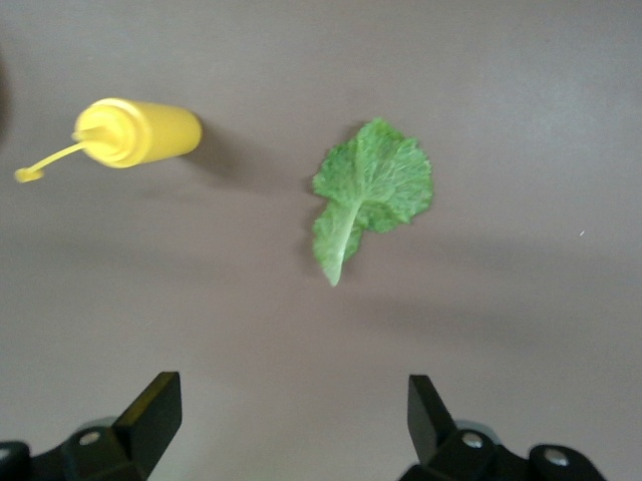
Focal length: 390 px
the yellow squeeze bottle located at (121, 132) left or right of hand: Left.
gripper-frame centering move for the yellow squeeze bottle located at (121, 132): Left 12.4 cm; up 12.2 cm.
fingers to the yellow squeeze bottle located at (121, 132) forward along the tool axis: 11.2 cm.
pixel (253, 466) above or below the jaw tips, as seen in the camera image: Below.
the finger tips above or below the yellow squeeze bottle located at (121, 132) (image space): Below.
